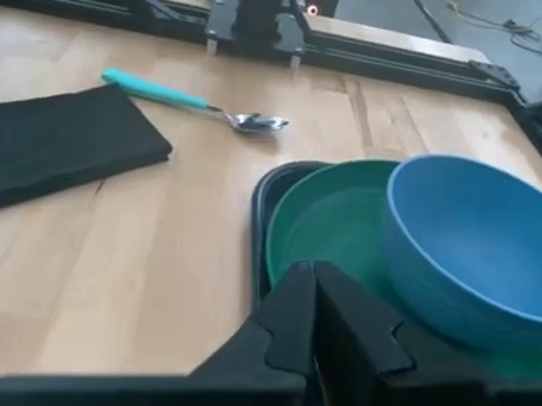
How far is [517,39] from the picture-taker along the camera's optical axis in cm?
361.6

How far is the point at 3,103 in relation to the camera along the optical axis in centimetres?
39.1

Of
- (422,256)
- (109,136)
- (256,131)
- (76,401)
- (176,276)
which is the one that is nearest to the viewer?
(76,401)

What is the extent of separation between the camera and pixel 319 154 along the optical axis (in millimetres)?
456

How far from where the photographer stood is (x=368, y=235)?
0.372 m

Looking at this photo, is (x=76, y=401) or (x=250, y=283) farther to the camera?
(x=250, y=283)

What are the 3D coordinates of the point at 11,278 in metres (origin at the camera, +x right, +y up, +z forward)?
(-0.162, -0.047, 0.284)

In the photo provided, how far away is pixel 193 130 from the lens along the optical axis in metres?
0.442

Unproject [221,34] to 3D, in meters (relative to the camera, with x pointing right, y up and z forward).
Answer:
(-0.061, 0.208, 0.564)

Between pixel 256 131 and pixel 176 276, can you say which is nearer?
pixel 176 276

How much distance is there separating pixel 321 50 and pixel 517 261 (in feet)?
1.231

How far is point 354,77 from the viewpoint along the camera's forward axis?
23.79 inches

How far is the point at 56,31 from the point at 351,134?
35.8 centimetres

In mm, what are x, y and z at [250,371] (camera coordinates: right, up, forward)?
(-3, -21, 57)

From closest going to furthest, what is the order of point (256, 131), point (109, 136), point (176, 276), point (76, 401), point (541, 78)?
point (76, 401)
point (176, 276)
point (109, 136)
point (256, 131)
point (541, 78)

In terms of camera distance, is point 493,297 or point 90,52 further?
point 90,52

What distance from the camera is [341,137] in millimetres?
489

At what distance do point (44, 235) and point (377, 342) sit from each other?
0.992ft

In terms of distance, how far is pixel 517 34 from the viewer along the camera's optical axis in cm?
366.5

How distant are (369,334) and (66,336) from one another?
0.797 feet

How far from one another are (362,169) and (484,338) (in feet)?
0.565

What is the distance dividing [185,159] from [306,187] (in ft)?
0.388

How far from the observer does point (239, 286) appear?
0.316m
